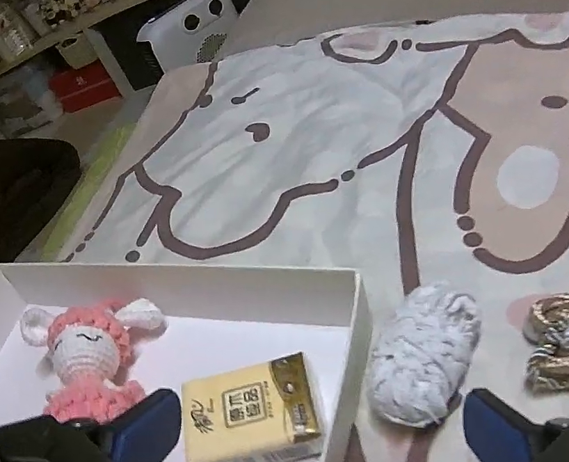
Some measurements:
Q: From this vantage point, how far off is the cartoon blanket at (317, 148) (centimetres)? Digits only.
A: 44.9
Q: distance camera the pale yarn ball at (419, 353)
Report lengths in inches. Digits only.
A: 9.5
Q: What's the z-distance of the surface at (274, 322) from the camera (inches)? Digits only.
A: 12.8
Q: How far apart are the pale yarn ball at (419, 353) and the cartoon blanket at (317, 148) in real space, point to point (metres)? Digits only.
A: 0.249
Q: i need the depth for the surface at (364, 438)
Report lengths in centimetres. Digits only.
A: 25.3
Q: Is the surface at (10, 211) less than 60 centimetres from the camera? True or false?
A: False
